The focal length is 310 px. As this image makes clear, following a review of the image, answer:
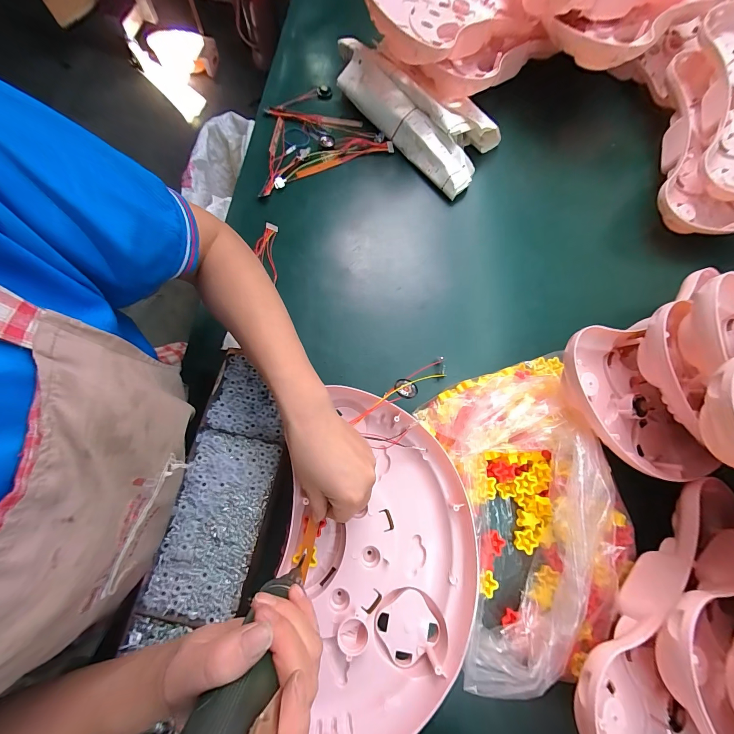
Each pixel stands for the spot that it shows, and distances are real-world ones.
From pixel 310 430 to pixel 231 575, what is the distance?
189 mm

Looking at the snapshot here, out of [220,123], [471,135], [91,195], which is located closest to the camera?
[91,195]

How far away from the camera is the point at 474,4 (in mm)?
566

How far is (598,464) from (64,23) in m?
2.549

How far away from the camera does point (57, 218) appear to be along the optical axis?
0.190 meters

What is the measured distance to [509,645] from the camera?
328 mm

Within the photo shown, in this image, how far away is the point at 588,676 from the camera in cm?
25.8

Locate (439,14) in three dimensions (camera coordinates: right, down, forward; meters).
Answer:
(0.122, -0.593, 0.520)

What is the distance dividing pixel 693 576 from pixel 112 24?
2.635 metres

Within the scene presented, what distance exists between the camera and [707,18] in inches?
20.39

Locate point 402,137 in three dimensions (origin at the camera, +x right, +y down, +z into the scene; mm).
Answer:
(59, -389, 524)

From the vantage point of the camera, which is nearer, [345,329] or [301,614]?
[301,614]

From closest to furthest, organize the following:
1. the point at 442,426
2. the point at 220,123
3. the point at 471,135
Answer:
the point at 442,426
the point at 471,135
the point at 220,123

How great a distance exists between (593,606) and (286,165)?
0.730 m

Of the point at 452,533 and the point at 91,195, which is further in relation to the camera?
the point at 452,533

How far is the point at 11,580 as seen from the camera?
16.1 cm

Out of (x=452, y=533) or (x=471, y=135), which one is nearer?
(x=452, y=533)

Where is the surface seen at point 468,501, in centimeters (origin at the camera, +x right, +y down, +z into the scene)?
(11.0, 14.6, 33.6)

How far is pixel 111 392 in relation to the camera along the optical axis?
0.208 m

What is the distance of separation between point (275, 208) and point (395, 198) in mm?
197

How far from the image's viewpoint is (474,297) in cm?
48.1

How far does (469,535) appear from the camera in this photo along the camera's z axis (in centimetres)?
33.0

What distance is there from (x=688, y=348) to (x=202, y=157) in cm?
83.6
